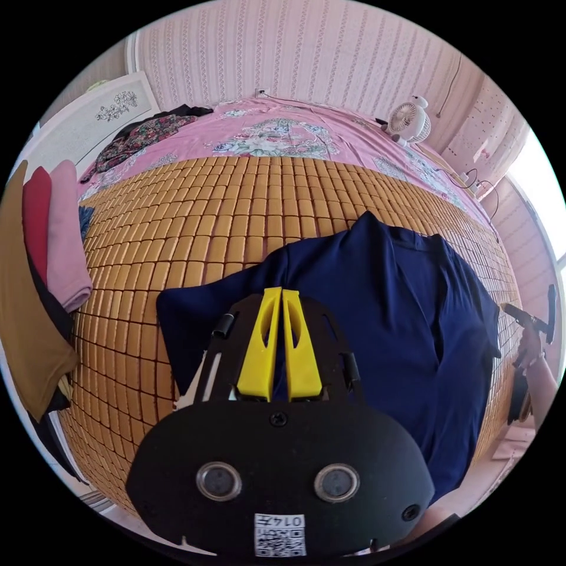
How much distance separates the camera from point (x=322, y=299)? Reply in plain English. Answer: Estimated at 167mm.
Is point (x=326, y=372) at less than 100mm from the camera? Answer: yes
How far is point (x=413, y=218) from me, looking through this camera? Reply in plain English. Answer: 243mm from the camera.
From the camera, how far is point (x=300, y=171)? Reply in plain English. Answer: The depth is 256mm.
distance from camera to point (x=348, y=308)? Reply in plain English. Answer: About 167mm from the camera.
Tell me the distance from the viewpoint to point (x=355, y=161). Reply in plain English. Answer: Roughly 298mm.
